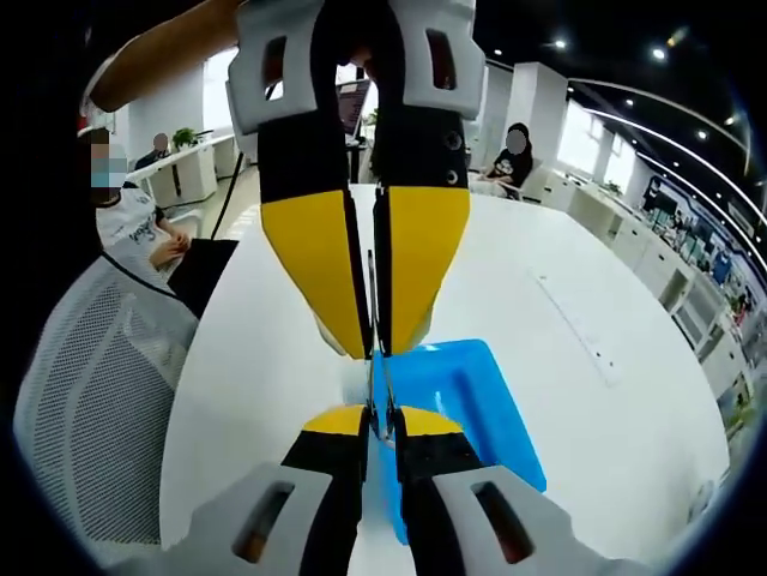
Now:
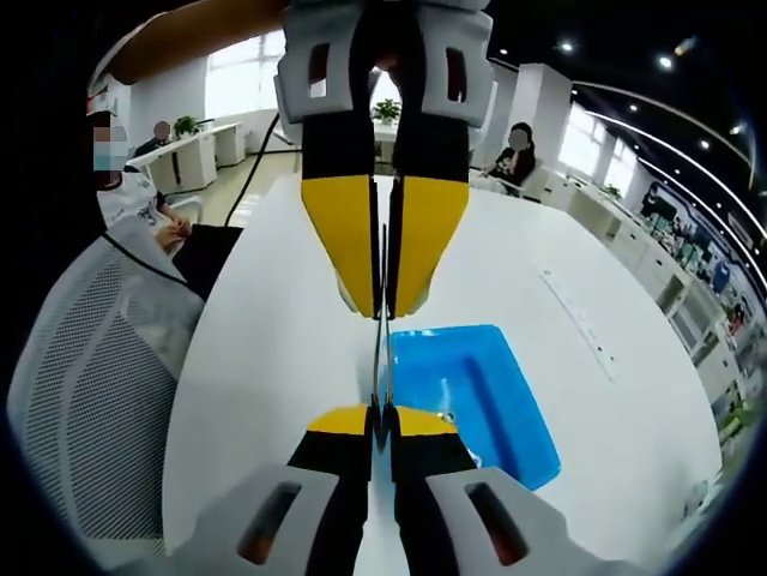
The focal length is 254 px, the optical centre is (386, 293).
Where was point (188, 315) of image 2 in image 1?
[184, 332]
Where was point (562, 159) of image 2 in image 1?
[561, 157]
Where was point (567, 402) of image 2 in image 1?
[561, 414]
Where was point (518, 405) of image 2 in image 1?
[505, 421]
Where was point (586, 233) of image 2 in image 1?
[586, 234]
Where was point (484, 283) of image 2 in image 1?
[477, 293]
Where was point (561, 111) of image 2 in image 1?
[558, 109]
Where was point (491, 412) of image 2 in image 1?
[480, 427]
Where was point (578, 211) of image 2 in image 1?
[578, 211]
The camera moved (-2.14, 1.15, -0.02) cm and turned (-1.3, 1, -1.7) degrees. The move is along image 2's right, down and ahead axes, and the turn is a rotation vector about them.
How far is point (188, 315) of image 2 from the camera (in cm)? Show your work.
Same point in image 1: (184, 332)
Lens distortion: too large to triangulate
Depth ≈ 25.4 cm
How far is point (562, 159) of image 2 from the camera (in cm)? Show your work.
Same point in image 1: (561, 157)
Lens distortion: too large to triangulate
Depth ≈ 327.6 cm
